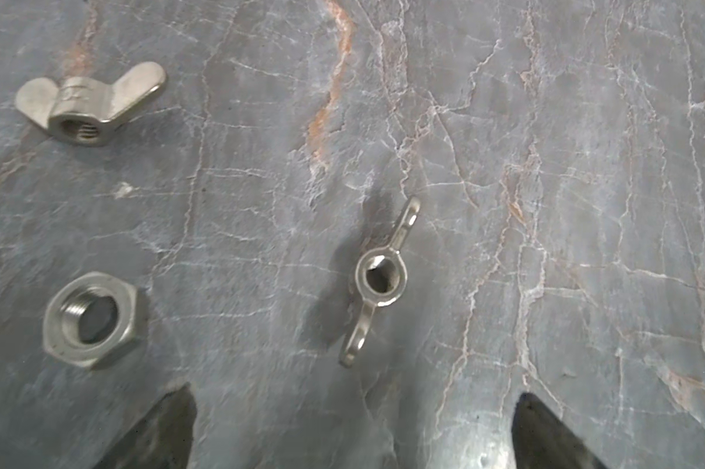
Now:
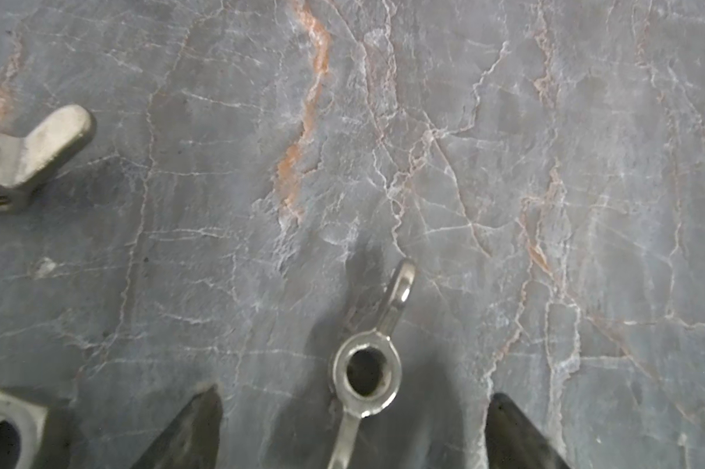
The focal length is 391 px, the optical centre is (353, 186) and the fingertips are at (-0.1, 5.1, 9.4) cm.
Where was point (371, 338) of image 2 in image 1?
[385, 252]
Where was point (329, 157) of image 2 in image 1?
[350, 122]
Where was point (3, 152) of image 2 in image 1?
[96, 94]
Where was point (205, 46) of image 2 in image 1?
[249, 25]
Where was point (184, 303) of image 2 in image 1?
[234, 224]
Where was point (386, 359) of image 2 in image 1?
[395, 268]
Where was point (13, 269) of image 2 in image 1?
[98, 189]
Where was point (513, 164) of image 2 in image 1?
[500, 138]
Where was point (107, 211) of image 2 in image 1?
[172, 150]
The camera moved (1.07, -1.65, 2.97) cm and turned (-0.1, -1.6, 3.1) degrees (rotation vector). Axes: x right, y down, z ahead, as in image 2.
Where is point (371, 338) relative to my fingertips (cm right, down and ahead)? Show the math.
Match in image 1: (385, 252)
Lens distortion: small
Without the rotation = (385, 252) rotated by (0.1, 1.6, -3.1) degrees = (400, 249)
Parallax in y = 249 − 338 = -89 px
Pixels from centre = 249 − 186 = 63 px
Depth = (focal length × move down − pixels from centre × move ahead) ÷ parallax = (391 × (-1.65) − 63 × 2.97) ÷ (-89) = (-645.15 − 187.11) ÷ (-89) = -832.26 ÷ (-89) = 9.4 cm
Right of the camera ≈ 0.4 cm
Down from the camera ≈ 3.4 cm
From the fingertips = (right, down, depth) − fingertips = (0.4, 3.4, 9.4) − (-0.1, 5.1, 9.4) = (0.5, -1.7, 0.0) cm
Would the fingertips close on that exact spot? maybe
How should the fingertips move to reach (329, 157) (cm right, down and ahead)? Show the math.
Match in image 1: (350, 122)
Lens distortion: small, but non-square pixels can throw off triangulation
Depth ≈ 13.6 cm
Right of the camera = (x − centre x) × depth ÷ focal length = (329 − 353) × 13.6 ÷ 391 = -0.8 cm
Down from the camera = (y − centre y) × depth ÷ focal length = (157 − 186) × 13.6 ÷ 391 = -1.0 cm
From the fingertips = (right, down, depth) − fingertips = (-0.8, -1.0, 13.6) − (-0.1, 5.1, 9.4) = (-0.7, -6.1, 4.2) cm
Would the fingertips close on that exact spot? no
